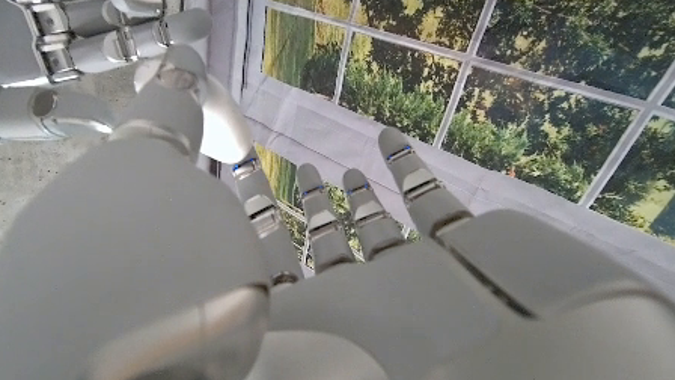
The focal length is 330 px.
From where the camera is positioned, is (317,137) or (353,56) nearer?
(353,56)

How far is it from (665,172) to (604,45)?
0.15 m

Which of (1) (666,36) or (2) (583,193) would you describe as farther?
(2) (583,193)

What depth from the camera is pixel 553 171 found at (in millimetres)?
484

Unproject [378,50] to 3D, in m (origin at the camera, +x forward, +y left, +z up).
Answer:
(0.552, -0.064, 0.207)

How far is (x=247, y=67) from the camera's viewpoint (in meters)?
0.71

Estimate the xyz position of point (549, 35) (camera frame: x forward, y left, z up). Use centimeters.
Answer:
(43.7, -25.1, 17.2)

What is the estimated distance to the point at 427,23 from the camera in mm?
503

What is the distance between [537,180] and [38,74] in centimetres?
55.2

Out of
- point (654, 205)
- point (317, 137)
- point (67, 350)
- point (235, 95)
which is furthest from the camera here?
point (235, 95)

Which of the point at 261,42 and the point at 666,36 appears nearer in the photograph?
the point at 666,36

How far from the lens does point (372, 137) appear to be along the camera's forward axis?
606 mm

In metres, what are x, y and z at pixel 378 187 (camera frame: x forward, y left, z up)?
(0.631, -0.072, 0.004)

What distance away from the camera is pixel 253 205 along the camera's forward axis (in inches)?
5.70

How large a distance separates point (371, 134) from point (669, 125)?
35.8 cm

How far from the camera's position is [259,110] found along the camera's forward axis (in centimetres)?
73.1

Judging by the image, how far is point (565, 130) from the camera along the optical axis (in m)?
0.46

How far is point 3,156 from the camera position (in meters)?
0.65

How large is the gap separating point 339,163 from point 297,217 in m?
0.18

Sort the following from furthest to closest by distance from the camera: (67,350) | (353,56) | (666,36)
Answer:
(353,56)
(666,36)
(67,350)

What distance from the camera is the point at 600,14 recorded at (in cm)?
40.9

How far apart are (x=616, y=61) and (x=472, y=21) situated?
162 millimetres

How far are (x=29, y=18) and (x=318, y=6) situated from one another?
1.586 ft
